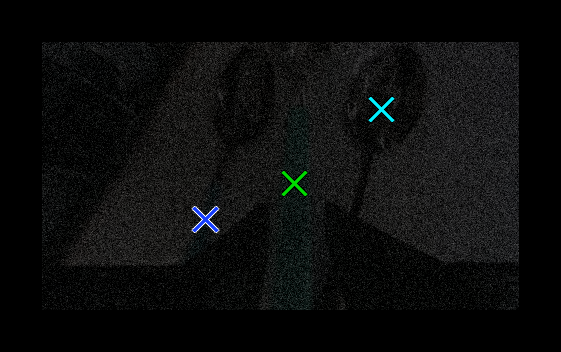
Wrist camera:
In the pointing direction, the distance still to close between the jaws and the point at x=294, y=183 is 14 mm.
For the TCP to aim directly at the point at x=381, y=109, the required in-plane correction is 39 mm right and 45 mm up.
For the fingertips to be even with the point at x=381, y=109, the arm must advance 26 mm.
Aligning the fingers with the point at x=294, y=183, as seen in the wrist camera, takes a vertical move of 10 mm up.
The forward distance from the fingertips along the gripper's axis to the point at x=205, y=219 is 11 mm.
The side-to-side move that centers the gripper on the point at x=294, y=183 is 4 mm left.
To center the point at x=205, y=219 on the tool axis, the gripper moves 49 mm left and 8 mm down.
